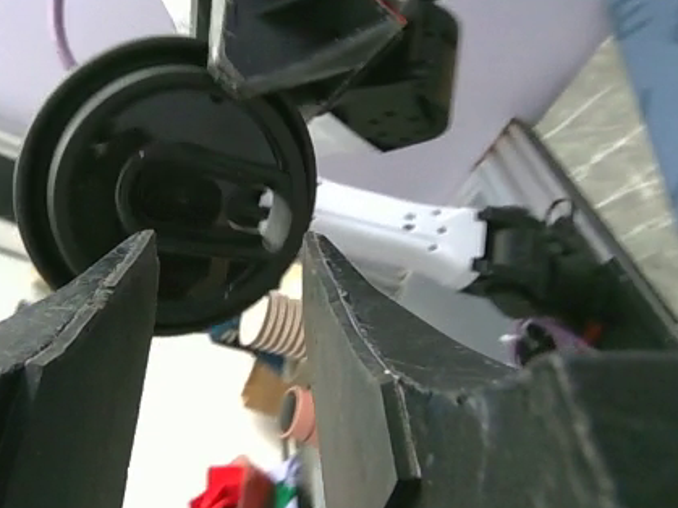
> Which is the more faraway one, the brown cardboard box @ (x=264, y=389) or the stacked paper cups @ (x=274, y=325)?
The brown cardboard box
